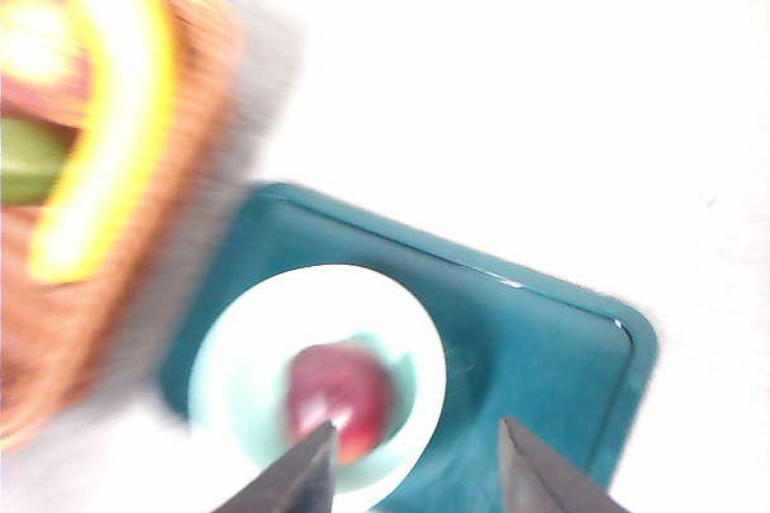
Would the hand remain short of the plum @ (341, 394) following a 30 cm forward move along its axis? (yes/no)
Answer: No.
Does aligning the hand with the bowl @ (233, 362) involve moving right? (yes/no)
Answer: No.
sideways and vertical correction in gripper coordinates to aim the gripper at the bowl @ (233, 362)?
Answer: Move 9.5 cm left and 6.4 cm down.
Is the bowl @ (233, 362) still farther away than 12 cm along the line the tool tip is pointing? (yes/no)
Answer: Yes.
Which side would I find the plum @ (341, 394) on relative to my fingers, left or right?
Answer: Looks like left.
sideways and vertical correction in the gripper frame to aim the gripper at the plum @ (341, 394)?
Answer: It's 3.6 cm left and 6.8 cm down in the gripper's frame.
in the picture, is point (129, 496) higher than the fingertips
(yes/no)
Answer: No.
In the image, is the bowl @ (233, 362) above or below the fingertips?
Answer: The bowl @ (233, 362) appears above the fingertips in the image.
